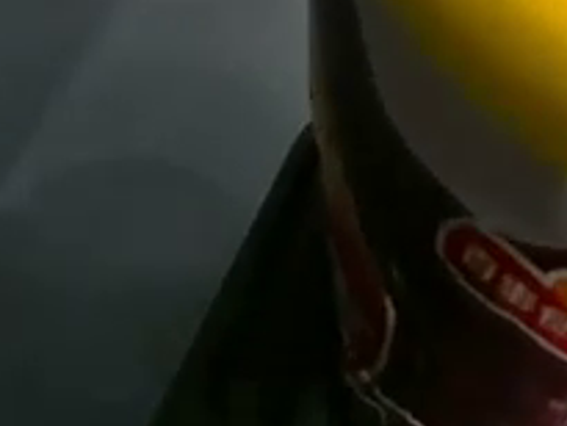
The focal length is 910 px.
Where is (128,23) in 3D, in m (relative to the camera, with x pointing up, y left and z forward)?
(0.053, 0.042, 0.265)

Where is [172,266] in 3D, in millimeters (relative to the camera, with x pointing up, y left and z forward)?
(-13, 26, 235)

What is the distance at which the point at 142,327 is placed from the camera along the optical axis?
22.8 cm

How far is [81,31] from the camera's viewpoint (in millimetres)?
264

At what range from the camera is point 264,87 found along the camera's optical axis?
258 mm

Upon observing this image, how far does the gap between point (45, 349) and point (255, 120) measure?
0.261 feet

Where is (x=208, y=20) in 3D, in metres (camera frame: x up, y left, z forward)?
(0.055, 0.020, 0.267)

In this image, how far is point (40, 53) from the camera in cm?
26.0

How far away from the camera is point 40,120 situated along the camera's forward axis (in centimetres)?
25.1

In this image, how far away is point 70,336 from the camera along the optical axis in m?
0.227

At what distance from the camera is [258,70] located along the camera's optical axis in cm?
26.0

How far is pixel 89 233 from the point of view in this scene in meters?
0.238

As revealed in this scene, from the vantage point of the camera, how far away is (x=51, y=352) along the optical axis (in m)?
0.225
